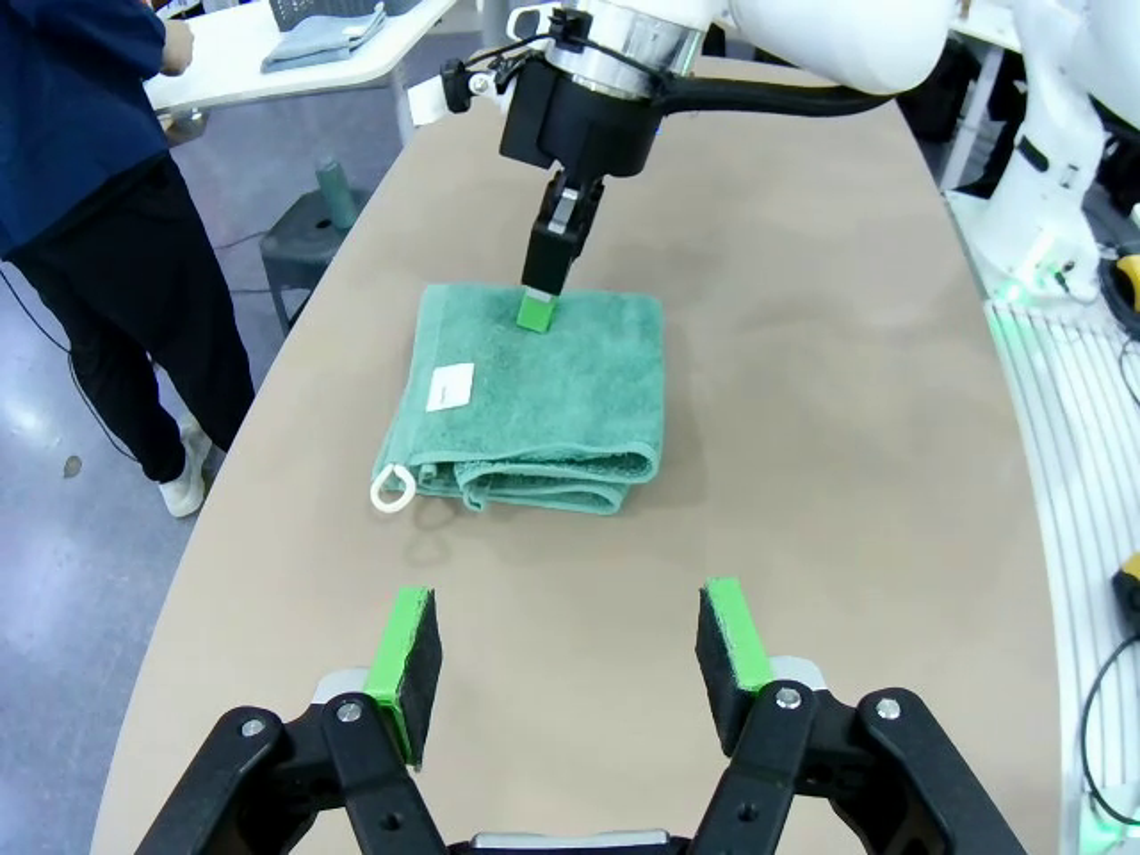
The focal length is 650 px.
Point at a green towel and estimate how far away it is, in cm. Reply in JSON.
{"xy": [560, 428], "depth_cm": 39.8}
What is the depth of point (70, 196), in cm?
63.2
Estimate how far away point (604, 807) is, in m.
0.301
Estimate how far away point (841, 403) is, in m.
0.441
